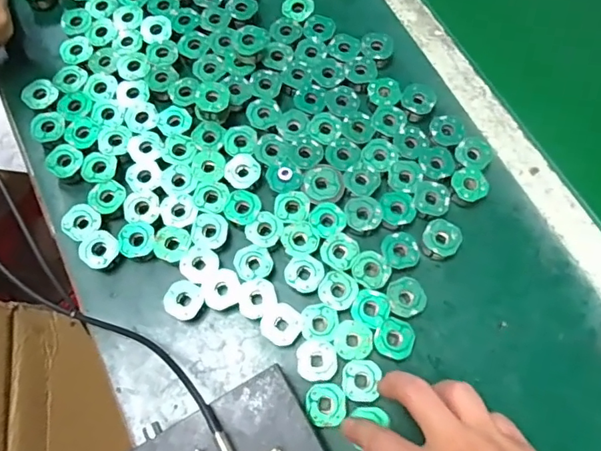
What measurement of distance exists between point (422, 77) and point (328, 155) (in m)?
0.140

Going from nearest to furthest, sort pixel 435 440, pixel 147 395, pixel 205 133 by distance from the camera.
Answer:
pixel 435 440
pixel 147 395
pixel 205 133

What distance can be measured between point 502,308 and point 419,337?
78 millimetres

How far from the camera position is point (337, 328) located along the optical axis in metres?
0.412

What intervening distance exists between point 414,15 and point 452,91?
0.336 ft

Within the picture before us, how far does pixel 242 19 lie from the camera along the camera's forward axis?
51.6cm

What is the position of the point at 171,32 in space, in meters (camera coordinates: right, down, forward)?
(-0.130, -0.194, 0.510)

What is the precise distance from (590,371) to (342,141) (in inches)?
11.07

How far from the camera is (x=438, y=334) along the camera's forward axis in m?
0.432

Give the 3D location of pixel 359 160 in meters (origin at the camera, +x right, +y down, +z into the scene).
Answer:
(0.053, -0.059, 0.463)

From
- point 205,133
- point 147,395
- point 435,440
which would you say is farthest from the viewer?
point 205,133

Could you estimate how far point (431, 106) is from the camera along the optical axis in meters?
0.483

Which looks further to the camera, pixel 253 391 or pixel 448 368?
pixel 448 368

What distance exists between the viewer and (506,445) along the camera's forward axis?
1.057 ft

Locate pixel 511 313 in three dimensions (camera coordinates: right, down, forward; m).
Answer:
(0.179, 0.075, 0.439)

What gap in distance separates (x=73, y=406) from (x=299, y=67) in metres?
0.402

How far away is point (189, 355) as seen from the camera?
42.5cm

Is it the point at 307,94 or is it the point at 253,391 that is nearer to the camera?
the point at 253,391

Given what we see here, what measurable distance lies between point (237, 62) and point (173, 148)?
109mm

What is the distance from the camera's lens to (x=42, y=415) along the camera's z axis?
475 mm

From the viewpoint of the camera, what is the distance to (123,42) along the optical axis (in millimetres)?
504

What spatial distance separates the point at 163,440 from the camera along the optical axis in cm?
33.1

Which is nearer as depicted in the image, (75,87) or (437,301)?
(437,301)
